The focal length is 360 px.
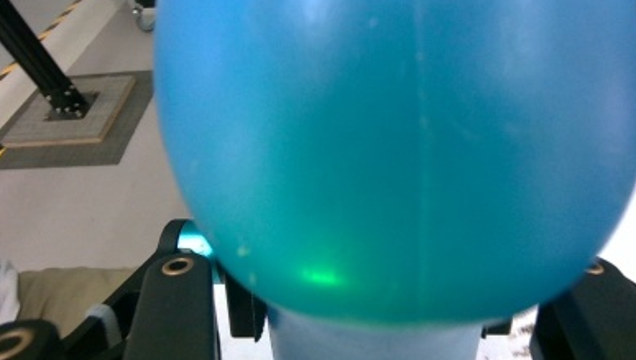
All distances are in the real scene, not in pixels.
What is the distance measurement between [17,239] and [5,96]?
0.884 meters

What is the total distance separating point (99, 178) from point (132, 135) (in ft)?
0.705

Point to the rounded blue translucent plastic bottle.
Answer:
(400, 147)

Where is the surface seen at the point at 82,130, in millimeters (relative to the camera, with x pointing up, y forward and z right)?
(190, 1368, -903)

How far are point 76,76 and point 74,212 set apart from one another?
2.831ft

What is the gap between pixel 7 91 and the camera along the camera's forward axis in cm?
160.9

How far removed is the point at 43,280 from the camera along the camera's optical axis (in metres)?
0.384

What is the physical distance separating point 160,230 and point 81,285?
27.88 inches

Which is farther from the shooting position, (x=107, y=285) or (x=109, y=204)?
(x=109, y=204)

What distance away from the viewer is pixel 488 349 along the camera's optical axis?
221 millimetres

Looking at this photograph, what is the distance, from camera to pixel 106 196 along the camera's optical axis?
3.826ft

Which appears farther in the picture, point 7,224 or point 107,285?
point 7,224

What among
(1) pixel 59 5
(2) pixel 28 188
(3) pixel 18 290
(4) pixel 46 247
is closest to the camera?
(3) pixel 18 290

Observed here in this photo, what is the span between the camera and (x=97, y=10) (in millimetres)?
2071

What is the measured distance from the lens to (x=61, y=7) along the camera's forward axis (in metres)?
2.117

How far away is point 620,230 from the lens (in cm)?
26.6

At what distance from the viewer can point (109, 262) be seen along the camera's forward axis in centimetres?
100.4

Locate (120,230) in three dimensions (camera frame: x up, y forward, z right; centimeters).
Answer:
(-15.3, 107.1, -59.2)
